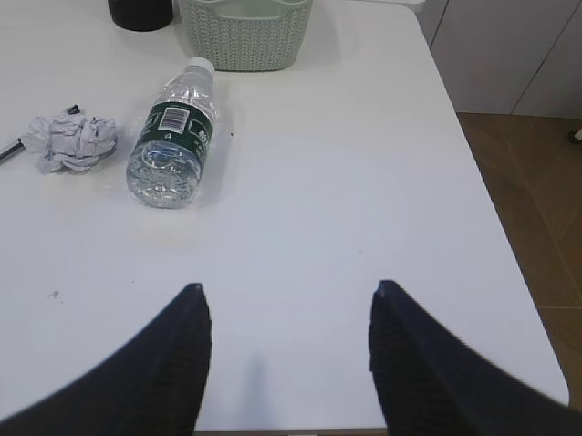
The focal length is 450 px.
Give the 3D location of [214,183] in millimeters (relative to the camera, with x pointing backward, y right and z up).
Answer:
(-431, -73, 33)

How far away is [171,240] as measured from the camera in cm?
38.8

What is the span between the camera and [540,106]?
174.6 cm

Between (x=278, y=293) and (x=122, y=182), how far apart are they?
18.3cm

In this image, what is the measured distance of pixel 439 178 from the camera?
0.464 m

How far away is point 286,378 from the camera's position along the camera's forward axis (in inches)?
12.93

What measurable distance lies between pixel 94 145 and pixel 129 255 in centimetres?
11.1

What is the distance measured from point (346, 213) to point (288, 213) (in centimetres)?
5.5

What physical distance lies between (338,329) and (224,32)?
33.7cm

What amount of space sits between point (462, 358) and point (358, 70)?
0.532 m

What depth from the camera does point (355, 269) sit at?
1.273ft

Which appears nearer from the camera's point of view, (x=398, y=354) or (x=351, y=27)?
(x=398, y=354)

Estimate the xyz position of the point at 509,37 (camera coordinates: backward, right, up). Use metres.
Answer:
(-1.493, 0.735, 0.607)

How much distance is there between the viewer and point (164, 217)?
0.402 meters

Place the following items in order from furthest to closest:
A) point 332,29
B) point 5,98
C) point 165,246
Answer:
point 332,29 → point 5,98 → point 165,246

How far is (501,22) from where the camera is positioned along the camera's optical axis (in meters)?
1.445

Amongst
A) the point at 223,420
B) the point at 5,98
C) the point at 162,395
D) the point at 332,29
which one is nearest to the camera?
the point at 162,395

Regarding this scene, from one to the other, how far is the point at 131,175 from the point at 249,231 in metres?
0.110

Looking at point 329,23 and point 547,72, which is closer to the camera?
point 329,23

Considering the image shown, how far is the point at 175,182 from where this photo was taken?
1.236ft

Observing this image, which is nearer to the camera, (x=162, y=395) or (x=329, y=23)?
(x=162, y=395)

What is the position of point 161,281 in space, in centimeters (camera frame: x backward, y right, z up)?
(-36.4, -10.4, -5.1)

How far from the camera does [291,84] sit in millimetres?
536
